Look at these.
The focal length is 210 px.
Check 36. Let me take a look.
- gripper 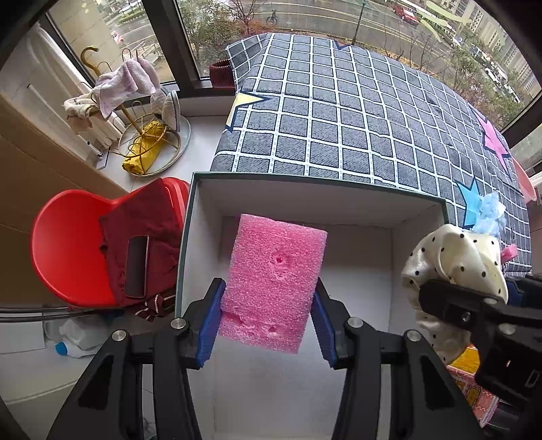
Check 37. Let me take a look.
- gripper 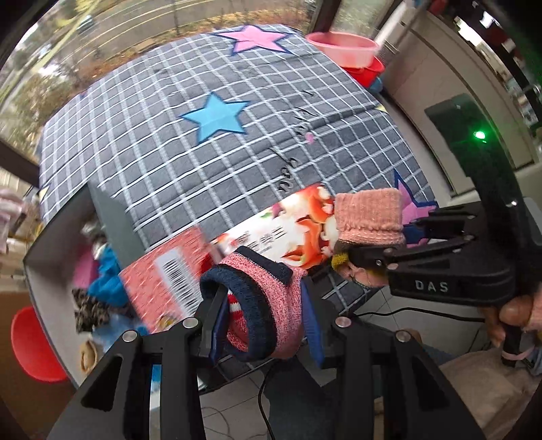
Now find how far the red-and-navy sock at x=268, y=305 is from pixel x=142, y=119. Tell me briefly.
~41.5 centimeters
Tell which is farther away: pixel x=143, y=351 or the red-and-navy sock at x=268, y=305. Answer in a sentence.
The red-and-navy sock at x=268, y=305 is the more distant one.
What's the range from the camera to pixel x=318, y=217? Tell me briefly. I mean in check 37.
Depth: 25.2 centimeters.
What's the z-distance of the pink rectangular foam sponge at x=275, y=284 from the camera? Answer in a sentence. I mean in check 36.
The pink rectangular foam sponge at x=275, y=284 sits about 10.3 centimeters away.
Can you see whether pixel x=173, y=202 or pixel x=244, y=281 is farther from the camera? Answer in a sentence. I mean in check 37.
The more distant is pixel x=173, y=202.
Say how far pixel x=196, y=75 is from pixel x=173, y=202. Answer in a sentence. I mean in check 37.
That's roughly 30.5 centimeters.
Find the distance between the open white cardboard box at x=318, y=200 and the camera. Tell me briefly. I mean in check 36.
16.2 centimeters, roughly.
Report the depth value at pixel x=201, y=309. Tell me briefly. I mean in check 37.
Close to 9.0 centimeters.
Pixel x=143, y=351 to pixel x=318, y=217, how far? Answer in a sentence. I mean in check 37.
My estimate is 22.9 centimeters.
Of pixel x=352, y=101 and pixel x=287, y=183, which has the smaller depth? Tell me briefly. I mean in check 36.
Closer: pixel x=287, y=183
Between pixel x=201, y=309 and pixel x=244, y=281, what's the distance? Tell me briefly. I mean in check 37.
Best guess: 2.6 centimeters.
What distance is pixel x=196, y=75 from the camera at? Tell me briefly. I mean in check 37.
Roughly 34.8 centimeters.
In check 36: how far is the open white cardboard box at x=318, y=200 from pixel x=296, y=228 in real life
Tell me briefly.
6.5 centimeters or so.
